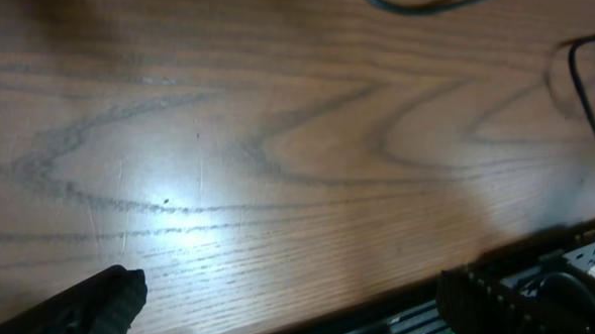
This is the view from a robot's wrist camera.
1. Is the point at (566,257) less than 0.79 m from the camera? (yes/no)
Yes
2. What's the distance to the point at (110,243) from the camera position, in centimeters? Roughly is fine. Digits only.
19
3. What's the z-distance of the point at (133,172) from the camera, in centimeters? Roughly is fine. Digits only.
18
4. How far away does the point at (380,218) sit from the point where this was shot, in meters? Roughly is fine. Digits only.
0.27
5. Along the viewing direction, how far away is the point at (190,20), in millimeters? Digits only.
164
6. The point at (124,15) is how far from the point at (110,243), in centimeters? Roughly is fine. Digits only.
12
